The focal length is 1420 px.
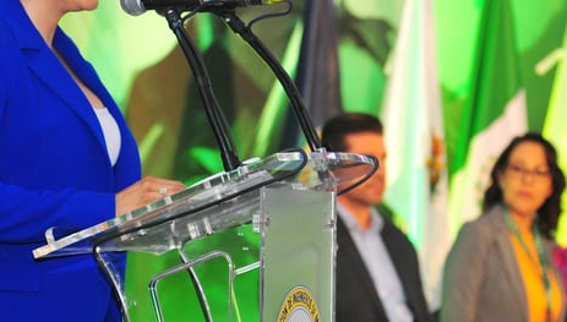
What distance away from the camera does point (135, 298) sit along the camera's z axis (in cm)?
226

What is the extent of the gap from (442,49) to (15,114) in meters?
4.44

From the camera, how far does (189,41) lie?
235 cm

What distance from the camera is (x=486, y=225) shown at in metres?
5.21

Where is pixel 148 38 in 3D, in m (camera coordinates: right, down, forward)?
(-0.52, -0.47, 5.54)

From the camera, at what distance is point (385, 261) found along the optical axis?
16.3 ft

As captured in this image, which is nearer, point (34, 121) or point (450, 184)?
point (34, 121)

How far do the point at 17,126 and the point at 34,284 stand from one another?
10.3 inches

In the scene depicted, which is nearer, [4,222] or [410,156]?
[4,222]

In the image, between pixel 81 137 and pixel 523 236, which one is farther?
pixel 523 236

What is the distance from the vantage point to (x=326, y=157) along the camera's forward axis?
2.18 meters

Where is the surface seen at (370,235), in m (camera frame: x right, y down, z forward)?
(0.30, 0.26, 4.97)

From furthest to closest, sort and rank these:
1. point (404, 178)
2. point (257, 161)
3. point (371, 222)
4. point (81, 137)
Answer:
point (404, 178) → point (371, 222) → point (81, 137) → point (257, 161)

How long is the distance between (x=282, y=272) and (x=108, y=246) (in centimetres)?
27

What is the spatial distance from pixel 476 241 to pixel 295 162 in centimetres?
323

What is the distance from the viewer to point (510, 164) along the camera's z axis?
5.31 metres

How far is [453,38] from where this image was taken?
6.63 metres

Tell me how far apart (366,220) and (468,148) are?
153cm

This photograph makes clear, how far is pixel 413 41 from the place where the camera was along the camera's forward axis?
20.1ft

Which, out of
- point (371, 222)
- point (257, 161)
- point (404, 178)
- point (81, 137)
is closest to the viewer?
point (257, 161)

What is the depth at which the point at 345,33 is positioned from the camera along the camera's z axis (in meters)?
6.25

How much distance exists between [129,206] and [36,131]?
0.85ft

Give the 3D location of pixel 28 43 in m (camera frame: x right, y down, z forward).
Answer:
(-0.42, -0.20, 2.41)
